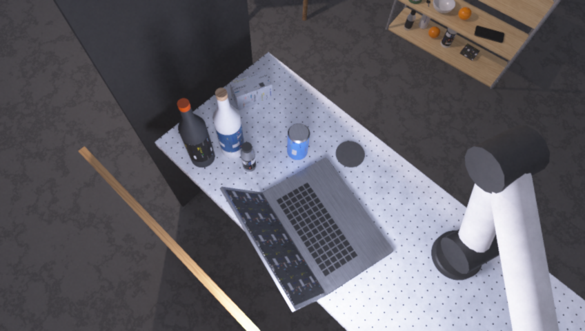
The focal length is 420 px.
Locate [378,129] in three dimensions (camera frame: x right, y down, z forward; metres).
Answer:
(0.473, -0.200, 2.312)

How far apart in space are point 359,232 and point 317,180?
0.200 meters

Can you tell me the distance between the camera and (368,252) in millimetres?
1193

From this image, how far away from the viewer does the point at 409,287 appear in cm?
116.6

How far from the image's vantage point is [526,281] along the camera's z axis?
2.603ft

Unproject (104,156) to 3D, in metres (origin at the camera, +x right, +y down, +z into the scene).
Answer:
(-0.984, -0.049, 2.195)

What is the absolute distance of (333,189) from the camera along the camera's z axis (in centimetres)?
127.3

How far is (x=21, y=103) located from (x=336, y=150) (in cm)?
193.3

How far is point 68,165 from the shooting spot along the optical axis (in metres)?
2.166

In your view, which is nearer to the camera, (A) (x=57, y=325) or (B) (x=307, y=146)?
(B) (x=307, y=146)

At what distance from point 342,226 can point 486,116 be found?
1551 mm

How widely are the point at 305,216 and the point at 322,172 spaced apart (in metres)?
0.155

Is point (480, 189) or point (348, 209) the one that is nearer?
point (480, 189)

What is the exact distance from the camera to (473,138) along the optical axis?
7.555ft

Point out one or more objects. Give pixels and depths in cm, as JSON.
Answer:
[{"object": "bottle", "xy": [195, 136], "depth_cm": 113.3}, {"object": "laptop", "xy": [309, 232], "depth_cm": 121.2}, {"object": "box", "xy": [251, 89], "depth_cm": 134.0}]

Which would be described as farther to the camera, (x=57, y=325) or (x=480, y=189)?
(x=57, y=325)

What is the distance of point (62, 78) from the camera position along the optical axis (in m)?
2.396

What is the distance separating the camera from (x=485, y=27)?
7.590 feet
